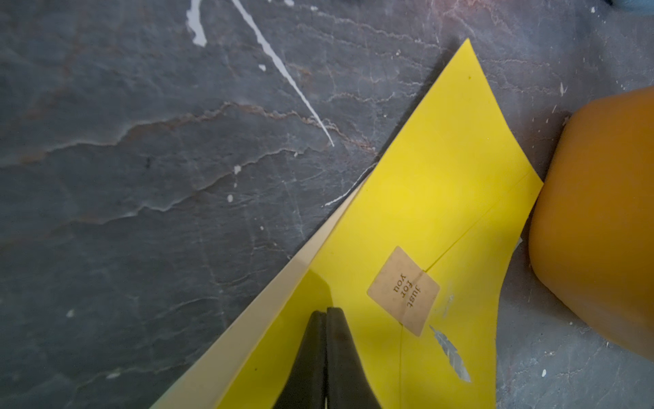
[request] To push the yellow envelope at (x=446, y=198) off the farther of the photo's left and right edges, which side of it do I poke, left or right?
[reply] right
[request] From the camera's view, which side of the yellow envelope at (x=446, y=198), right or left, is farther from the gripper?
[reply] right
